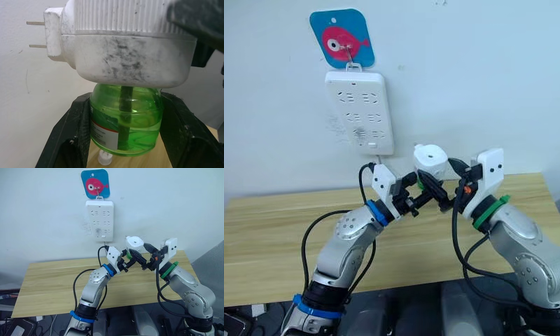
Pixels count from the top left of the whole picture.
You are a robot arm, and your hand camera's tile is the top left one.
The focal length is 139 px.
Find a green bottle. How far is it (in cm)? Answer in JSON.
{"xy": [126, 117], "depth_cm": 6.6}
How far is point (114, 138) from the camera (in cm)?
6.9
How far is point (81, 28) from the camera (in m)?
0.057
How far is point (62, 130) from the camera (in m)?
0.061
